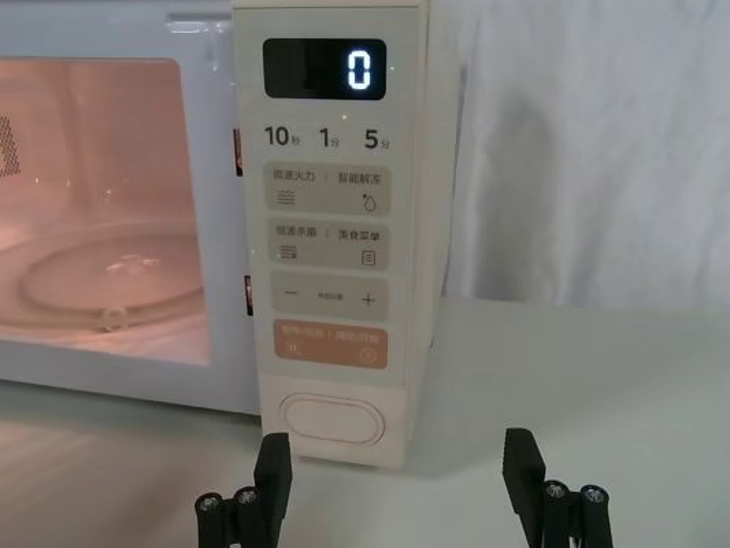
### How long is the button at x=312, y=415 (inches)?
2.2 in

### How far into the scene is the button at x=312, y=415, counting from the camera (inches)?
11.5 in

